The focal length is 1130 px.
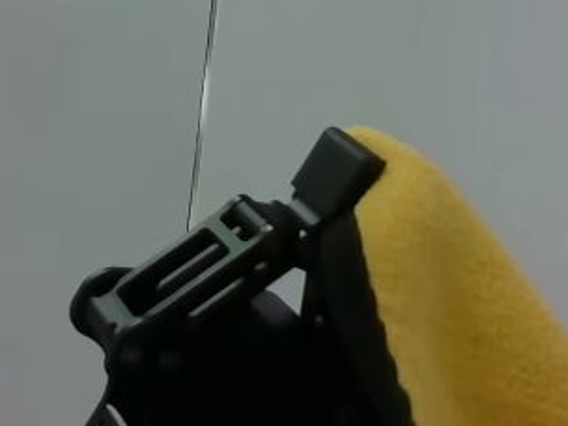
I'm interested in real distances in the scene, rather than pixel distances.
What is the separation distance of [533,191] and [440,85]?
111 mm

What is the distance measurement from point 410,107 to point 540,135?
11.2 centimetres

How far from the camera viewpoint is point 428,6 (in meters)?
0.901

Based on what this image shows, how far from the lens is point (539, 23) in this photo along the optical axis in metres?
0.927

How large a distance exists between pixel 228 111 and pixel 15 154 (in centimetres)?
15.7

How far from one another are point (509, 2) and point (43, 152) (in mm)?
397

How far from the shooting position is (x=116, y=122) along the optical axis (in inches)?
31.80

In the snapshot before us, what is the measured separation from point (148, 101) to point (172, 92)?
0.77 inches

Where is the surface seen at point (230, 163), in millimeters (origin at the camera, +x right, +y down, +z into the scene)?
(-39, -36, 825)

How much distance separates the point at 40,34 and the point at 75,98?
0.172 feet

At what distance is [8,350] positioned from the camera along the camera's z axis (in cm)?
75.4

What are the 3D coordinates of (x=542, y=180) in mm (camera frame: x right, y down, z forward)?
(204, -26, 893)

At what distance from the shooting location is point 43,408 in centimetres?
75.2

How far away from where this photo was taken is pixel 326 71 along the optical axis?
863mm

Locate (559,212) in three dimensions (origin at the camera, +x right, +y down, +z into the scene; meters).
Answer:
(0.216, -0.001, 0.891)

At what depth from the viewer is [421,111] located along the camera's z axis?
878 mm

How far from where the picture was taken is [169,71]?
827 millimetres

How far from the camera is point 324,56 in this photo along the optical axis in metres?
0.866
